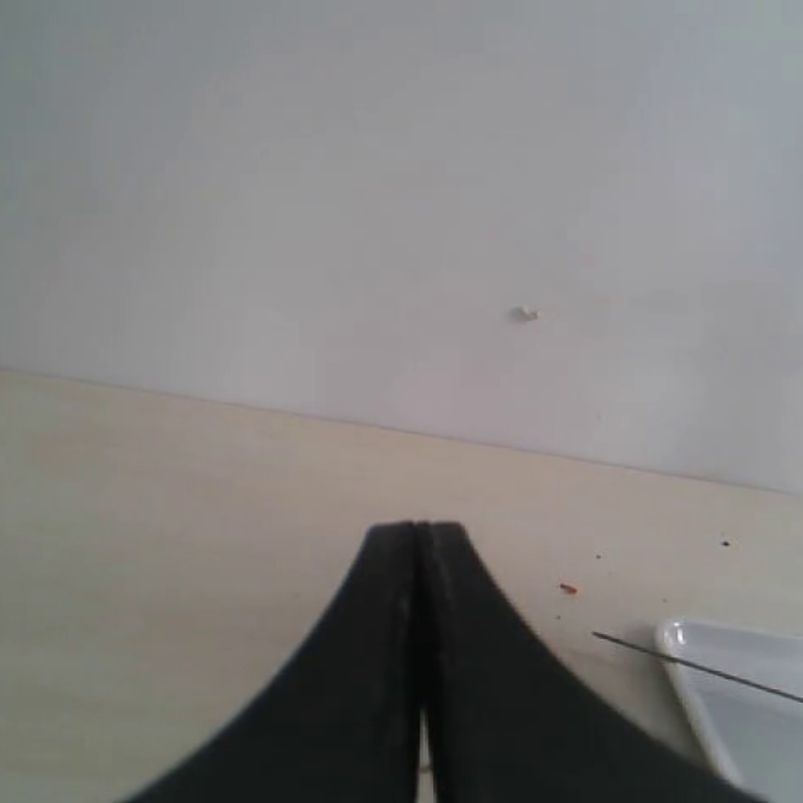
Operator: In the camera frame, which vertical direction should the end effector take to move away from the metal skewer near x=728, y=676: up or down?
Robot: up
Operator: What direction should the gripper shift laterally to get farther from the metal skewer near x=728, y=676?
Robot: left
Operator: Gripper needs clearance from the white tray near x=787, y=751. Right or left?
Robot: left
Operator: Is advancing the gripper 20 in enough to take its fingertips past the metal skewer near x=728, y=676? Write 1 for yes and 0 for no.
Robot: 1
